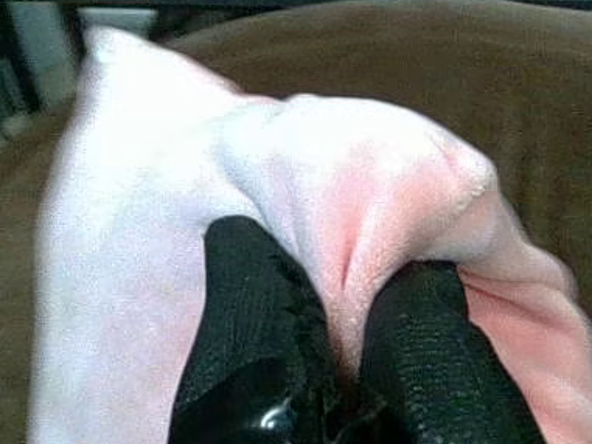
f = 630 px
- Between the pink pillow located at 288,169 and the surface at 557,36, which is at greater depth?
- The surface at 557,36.
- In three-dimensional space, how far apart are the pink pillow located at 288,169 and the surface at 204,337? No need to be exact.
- I'd say 3 cm.
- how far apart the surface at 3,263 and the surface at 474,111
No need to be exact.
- Roughly 41 cm.
